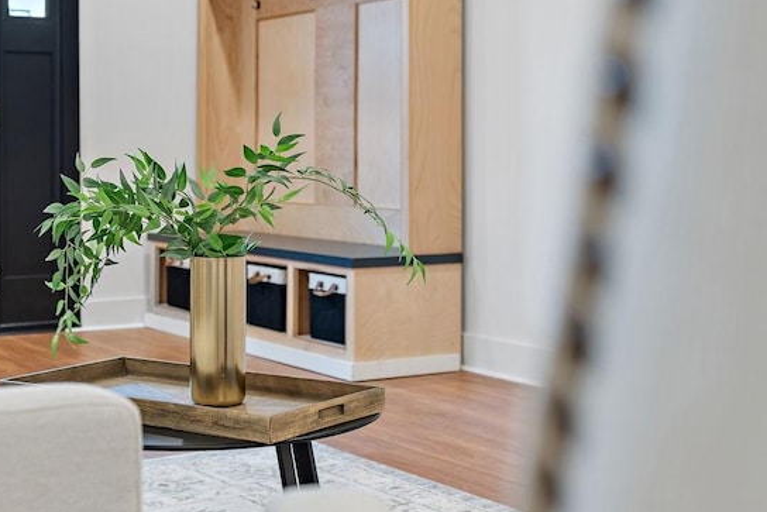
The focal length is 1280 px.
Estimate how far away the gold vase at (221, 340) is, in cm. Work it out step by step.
Edge pixels: (218, 257), (217, 407)
Physical size ≈ 26.4 cm
Size in the image = √((218 − 217)² + (407 − 257)²) = 150 px
Depth = focal length × physical size ÷ size in the image = 1280 × 26.4 ÷ 150 = 225.3 cm
